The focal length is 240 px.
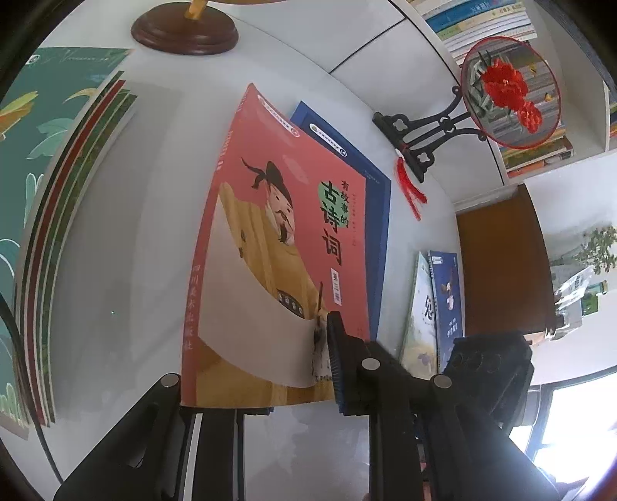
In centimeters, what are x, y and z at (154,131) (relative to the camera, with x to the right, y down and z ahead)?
(-11.1, -9.1, 12.9)

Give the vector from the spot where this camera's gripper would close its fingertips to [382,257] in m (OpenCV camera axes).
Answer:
(0.085, -0.034, 0.125)

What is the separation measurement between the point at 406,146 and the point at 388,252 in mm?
235

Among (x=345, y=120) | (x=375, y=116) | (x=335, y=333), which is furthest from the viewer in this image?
(x=375, y=116)

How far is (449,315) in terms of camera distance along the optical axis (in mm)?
359

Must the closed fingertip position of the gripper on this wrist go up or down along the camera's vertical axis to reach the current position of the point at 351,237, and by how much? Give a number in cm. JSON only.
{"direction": "up", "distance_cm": 5.2}

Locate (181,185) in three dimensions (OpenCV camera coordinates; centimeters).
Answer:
(-8.5, -4.8, 13.9)

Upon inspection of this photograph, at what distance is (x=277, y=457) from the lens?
13.4 cm

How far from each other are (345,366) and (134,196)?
0.151m

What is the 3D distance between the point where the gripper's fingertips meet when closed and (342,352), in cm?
4.1

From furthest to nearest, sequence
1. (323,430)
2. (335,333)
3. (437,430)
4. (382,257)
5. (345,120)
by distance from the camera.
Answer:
(345,120) > (382,257) > (323,430) > (335,333) > (437,430)

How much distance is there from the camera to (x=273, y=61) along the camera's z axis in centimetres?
23.0

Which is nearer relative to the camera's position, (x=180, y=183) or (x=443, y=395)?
(x=443, y=395)

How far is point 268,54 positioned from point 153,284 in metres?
0.310

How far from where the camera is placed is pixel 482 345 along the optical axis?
0.542 ft

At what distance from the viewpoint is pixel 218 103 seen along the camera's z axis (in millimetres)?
168

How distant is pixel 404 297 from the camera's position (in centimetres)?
28.1

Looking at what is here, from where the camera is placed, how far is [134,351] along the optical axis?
3.96 inches

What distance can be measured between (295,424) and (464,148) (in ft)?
1.835

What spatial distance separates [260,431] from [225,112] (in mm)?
258

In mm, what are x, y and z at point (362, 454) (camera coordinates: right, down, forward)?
(61, 217, 187)

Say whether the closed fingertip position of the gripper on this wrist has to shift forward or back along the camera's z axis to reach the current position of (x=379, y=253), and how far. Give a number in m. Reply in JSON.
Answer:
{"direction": "forward", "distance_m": 0.122}

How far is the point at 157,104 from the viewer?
0.132 m

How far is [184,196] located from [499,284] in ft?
2.038

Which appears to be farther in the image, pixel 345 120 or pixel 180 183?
pixel 345 120

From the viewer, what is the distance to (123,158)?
11.3 cm
